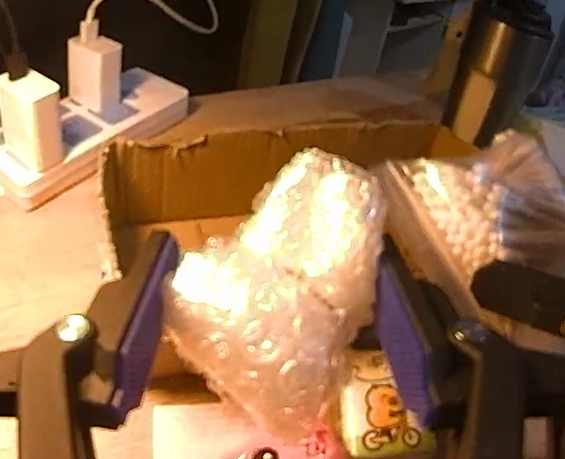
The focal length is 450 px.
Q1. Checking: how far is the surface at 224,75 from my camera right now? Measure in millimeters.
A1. Depth: 1028 mm.

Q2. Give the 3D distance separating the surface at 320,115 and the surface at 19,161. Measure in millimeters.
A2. 302 mm

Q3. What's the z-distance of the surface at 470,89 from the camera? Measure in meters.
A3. The depth is 0.393 m.

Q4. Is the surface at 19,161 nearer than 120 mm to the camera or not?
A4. no

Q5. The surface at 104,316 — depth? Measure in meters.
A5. Close to 0.087 m.

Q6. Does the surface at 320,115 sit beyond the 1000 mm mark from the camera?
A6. no

